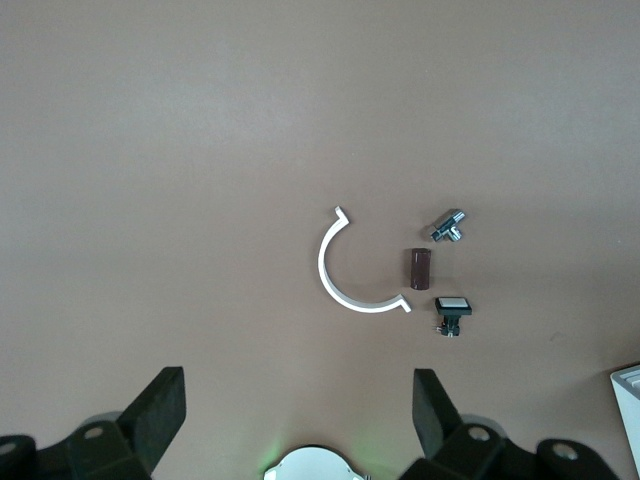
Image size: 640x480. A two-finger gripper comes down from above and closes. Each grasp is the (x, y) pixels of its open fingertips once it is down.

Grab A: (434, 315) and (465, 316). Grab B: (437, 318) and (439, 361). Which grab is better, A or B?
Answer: A

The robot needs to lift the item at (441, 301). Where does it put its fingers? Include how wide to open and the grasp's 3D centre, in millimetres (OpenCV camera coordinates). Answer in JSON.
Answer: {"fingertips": [[427, 303], [465, 322]], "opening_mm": 71, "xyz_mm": [199, 111, 624]}

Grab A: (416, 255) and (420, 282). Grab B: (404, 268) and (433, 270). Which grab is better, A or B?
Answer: B

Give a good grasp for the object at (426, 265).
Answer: [[404, 266], [433, 267]]

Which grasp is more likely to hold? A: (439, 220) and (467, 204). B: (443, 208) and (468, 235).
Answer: B

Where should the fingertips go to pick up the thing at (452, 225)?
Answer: [[425, 236], [465, 208]]

